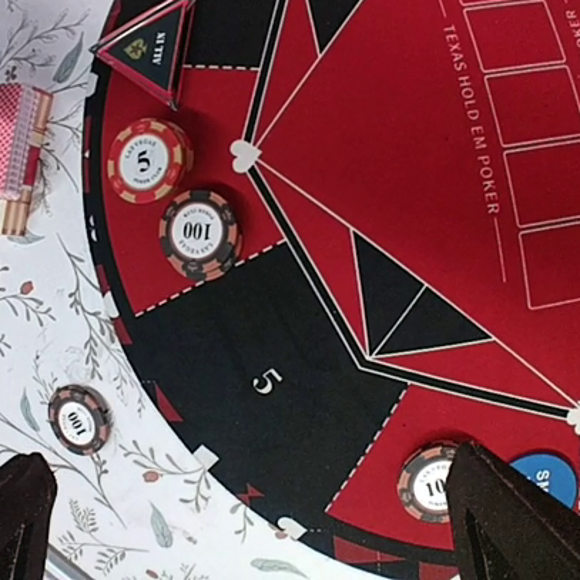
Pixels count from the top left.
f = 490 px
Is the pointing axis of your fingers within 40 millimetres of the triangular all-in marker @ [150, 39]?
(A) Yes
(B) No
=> (B) No
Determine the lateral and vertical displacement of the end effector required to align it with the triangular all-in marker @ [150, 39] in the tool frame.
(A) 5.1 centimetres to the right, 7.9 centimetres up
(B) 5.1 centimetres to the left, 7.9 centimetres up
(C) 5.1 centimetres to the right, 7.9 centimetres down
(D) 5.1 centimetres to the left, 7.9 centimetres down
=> (B) 5.1 centimetres to the left, 7.9 centimetres up
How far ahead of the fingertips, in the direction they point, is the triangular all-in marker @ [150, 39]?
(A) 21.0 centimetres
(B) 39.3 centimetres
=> (A) 21.0 centimetres
